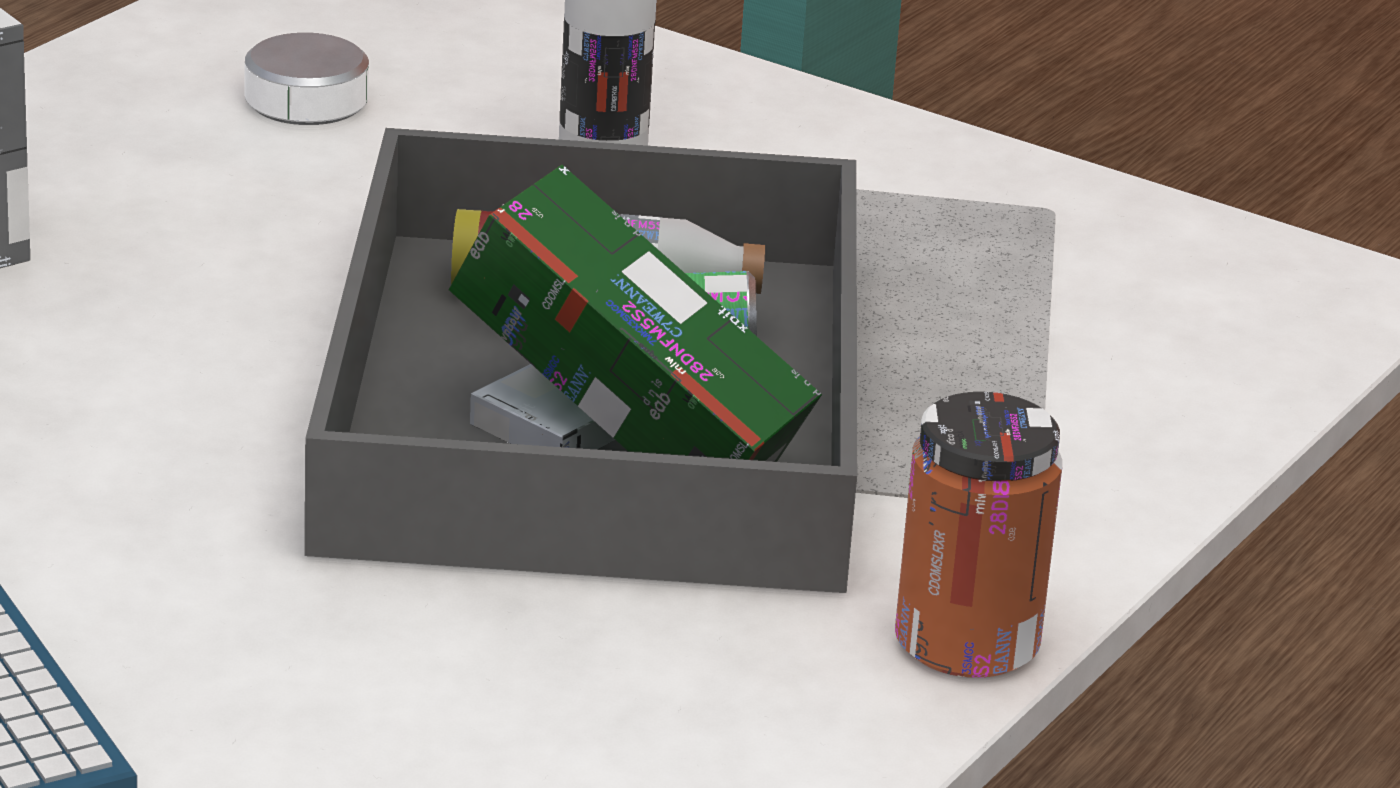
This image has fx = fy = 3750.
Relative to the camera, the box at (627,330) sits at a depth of 209 cm.
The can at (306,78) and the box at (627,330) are 53 cm apart.
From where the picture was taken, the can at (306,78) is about 254 cm away.
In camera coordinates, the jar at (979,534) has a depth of 196 cm.
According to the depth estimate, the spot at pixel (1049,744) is 317 cm from the camera.
